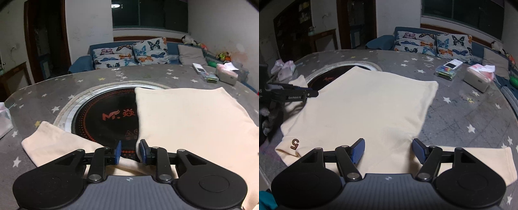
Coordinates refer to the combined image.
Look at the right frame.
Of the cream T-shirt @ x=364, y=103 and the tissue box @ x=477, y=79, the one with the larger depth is the tissue box.
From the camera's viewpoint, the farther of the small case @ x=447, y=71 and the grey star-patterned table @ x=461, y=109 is the small case.
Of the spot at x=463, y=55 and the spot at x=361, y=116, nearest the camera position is the spot at x=361, y=116.
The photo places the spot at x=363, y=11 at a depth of 2953 mm.
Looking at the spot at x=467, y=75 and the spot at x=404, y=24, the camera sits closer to the spot at x=467, y=75.
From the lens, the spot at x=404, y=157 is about 166 mm away.
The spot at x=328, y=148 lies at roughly 166 mm from the camera.
